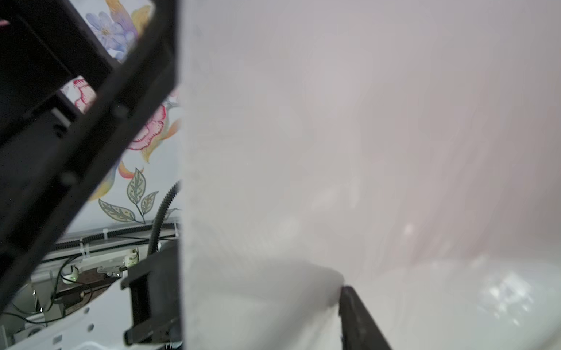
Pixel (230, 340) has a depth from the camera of 8cm.
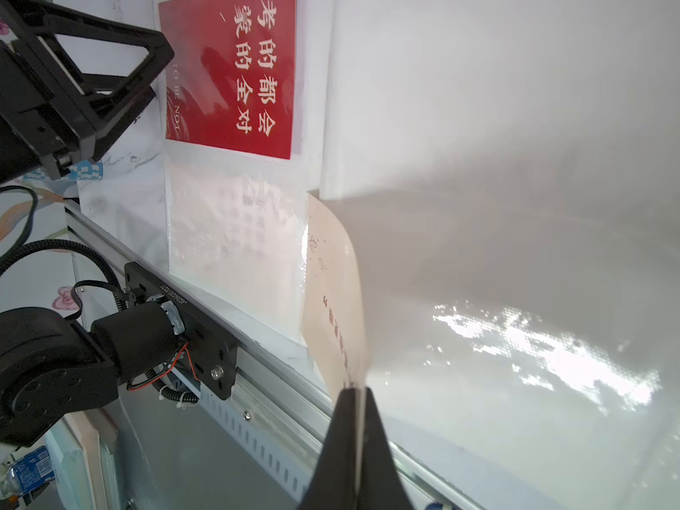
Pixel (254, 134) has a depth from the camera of 20cm.
